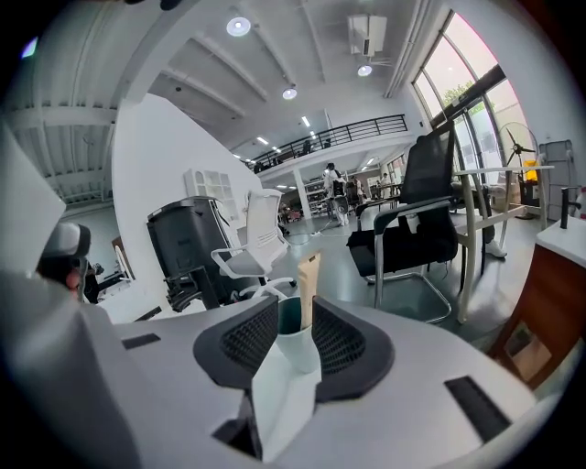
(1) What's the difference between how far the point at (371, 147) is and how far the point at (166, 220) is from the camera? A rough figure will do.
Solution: ~3.4 metres
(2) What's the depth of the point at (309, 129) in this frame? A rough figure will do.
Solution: ~5.1 metres
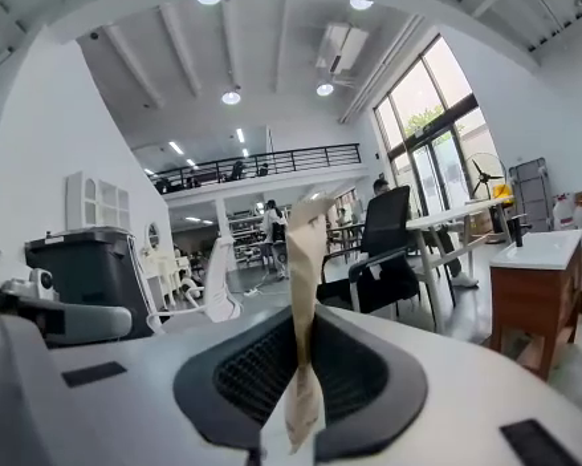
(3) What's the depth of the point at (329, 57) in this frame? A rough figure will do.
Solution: ~3.8 metres
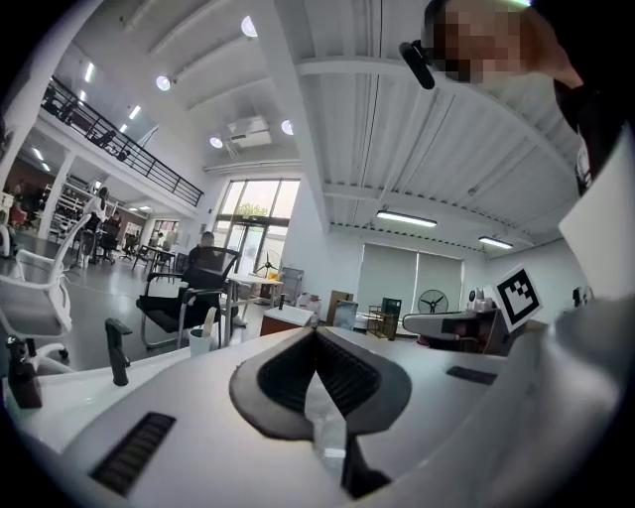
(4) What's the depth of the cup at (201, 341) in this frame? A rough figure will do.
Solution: ~0.4 metres
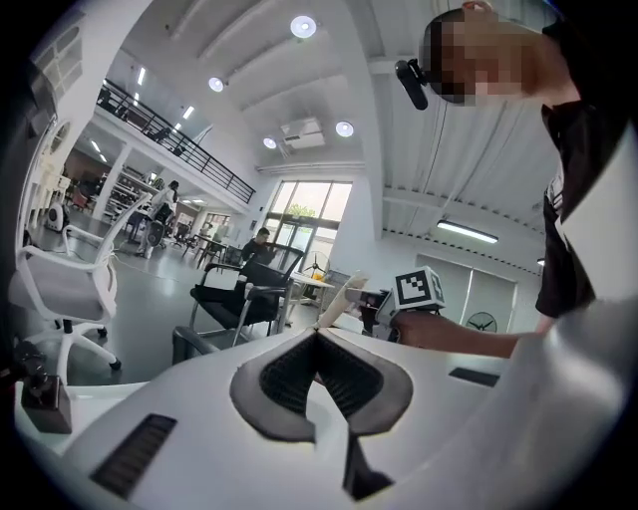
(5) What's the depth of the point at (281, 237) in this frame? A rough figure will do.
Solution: ~5.5 metres
